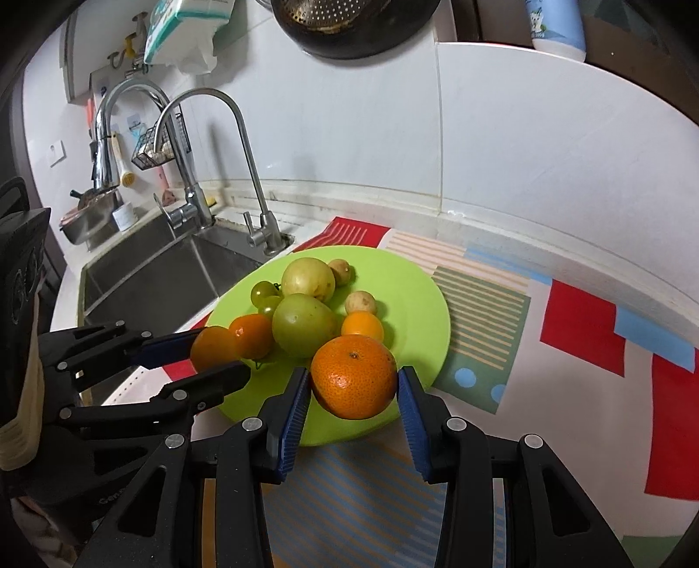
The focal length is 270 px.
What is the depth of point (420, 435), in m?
0.076
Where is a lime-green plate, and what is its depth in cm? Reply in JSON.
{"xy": [413, 314], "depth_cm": 22.2}
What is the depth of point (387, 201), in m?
0.334
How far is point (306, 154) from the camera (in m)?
0.367
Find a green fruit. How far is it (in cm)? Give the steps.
Location: (304, 324)
Opposite edges: (280, 346), (323, 303)
Span in the image = sqrt((323 - 280)^2 + (346 - 303)^2) = 61 px
Physical span ≈ 4.5 cm
Distance = focal length * physical span / span in the image = 270 * 4.5 / 61 = 19.9 cm
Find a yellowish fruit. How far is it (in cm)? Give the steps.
Location: (360, 300)
Opposite edges: (344, 302), (375, 302)
Span in the image = 375 - 344 = 31 px
Physical span ≈ 2.5 cm
Distance = focal length * physical span / span in the image = 270 * 2.5 / 31 = 21.8 cm
